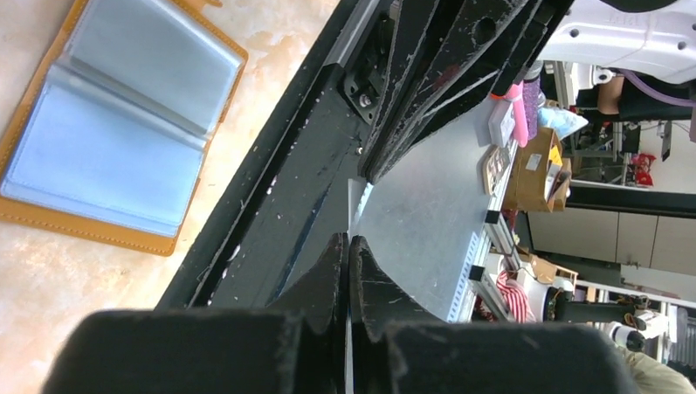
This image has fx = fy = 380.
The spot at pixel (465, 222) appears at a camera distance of 0.69 m.
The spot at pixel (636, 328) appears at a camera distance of 0.83 m.
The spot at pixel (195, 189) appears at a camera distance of 0.26 m.
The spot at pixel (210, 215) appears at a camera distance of 0.28 m.
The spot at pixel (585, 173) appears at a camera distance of 4.82 m.
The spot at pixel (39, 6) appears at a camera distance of 0.19 m.
